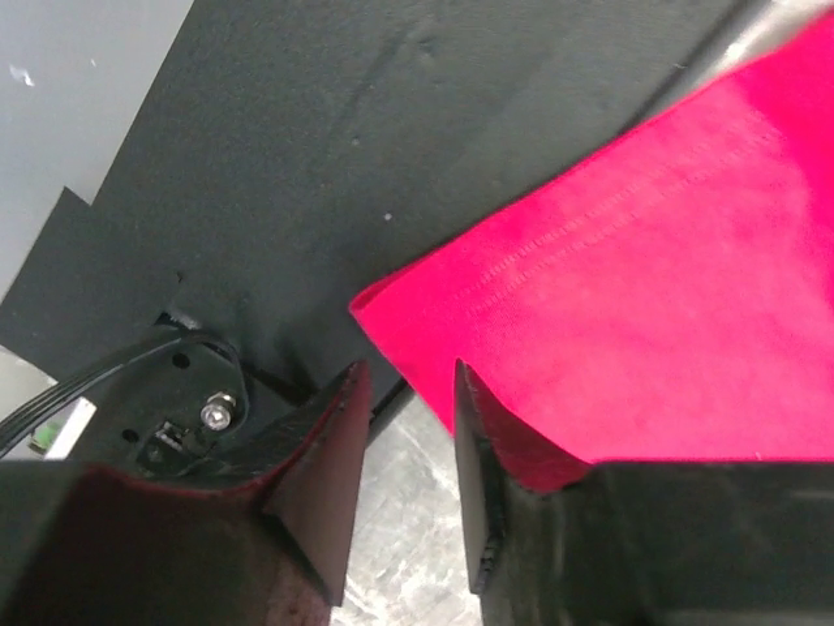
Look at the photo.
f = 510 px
At what distance from the camera does the red cloth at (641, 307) appear?
A. 6.7 inches
B. 13.1 inches
-> A.
Left of the end effector or right of it, where's the red cloth?
A. right
B. left
-> A.
